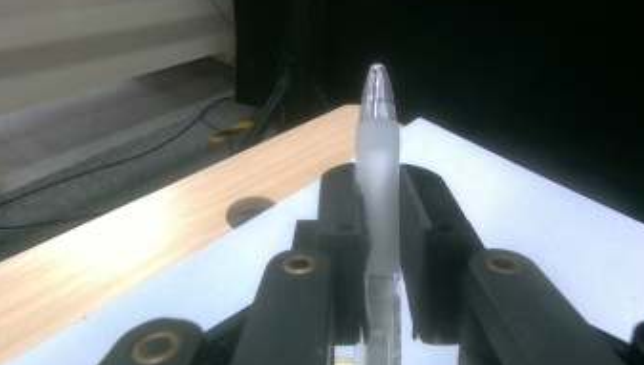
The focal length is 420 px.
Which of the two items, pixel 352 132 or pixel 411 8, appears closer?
pixel 352 132

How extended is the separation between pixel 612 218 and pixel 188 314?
391 mm

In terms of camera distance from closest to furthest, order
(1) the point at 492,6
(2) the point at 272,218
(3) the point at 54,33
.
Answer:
(2) the point at 272,218 → (1) the point at 492,6 → (3) the point at 54,33

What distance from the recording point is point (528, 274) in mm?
66

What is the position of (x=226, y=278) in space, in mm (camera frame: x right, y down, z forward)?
(-67, 67, 297)

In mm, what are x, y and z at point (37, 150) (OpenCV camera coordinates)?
(-960, -110, 1429)

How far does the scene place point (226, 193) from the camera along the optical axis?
1.310 ft

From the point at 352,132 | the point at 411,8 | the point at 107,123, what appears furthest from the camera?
the point at 107,123

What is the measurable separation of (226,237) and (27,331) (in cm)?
13.8

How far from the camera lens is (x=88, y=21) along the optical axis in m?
1.22

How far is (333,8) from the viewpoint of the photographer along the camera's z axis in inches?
47.24

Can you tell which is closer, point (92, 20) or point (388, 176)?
point (388, 176)

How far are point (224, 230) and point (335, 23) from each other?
100.4 centimetres

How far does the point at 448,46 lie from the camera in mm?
933

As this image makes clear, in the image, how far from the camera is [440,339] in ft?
0.26

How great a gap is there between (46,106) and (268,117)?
910 millimetres

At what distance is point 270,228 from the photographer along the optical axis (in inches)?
13.32

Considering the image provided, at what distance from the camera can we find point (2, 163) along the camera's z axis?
53.50 inches

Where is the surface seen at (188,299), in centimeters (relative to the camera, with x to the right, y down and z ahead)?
(-8.9, 7.7, 28.1)

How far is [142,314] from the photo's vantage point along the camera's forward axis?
0.27 meters

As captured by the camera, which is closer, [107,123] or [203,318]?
[203,318]

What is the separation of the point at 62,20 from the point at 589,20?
1292mm

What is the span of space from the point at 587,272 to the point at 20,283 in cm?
43.6
